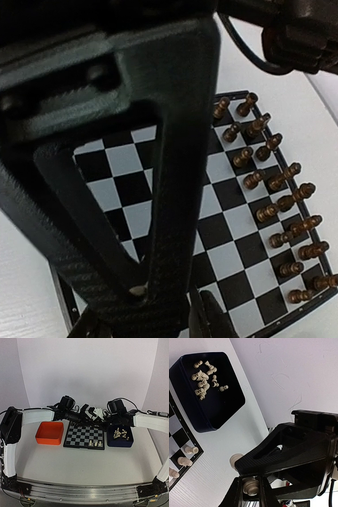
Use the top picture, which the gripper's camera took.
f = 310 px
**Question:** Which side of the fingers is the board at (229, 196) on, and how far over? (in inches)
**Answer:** right: 3.3 in

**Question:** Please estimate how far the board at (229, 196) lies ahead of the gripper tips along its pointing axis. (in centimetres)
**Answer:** 19.6 cm

